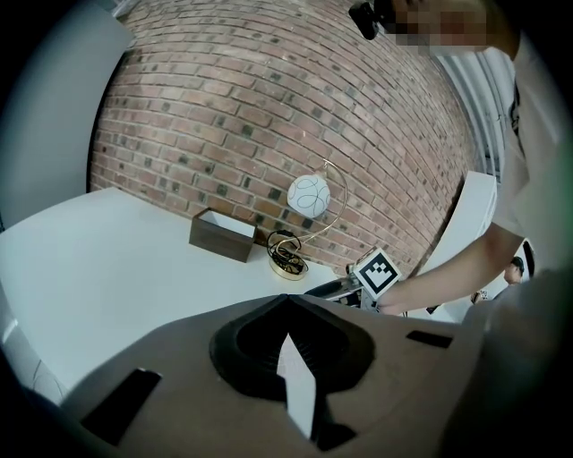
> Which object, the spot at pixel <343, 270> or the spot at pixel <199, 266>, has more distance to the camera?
the spot at pixel <343, 270>
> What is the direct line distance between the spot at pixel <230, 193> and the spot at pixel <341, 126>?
19.9 in
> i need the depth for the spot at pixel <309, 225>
23.0 in
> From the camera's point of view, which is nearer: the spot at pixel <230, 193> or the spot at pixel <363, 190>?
the spot at pixel <230, 193>
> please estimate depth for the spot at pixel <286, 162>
18.4 in
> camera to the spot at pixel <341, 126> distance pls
17.1 in
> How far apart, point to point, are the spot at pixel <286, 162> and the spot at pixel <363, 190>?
14.4 in
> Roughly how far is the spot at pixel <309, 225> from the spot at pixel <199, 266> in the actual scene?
17.3 in
